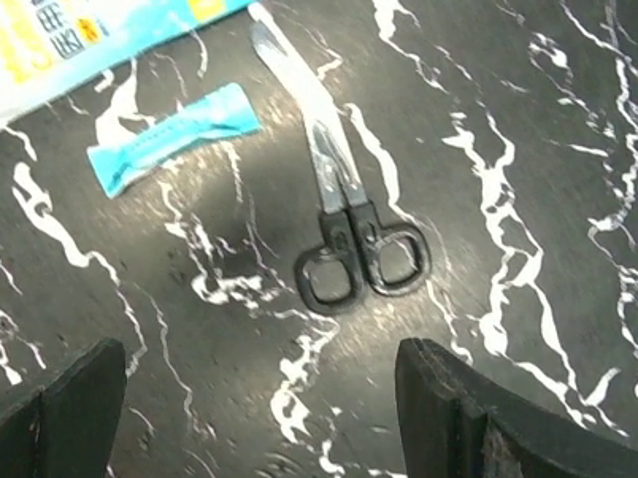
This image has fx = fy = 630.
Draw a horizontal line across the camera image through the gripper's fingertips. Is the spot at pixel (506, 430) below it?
Yes.
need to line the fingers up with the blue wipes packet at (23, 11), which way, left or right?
Left.
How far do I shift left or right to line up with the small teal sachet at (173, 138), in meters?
Left by 0.042m.
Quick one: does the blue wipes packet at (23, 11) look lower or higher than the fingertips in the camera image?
Higher.
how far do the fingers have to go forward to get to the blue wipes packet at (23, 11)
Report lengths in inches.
6.5in.
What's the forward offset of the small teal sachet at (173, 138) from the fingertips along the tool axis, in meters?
0.139m.
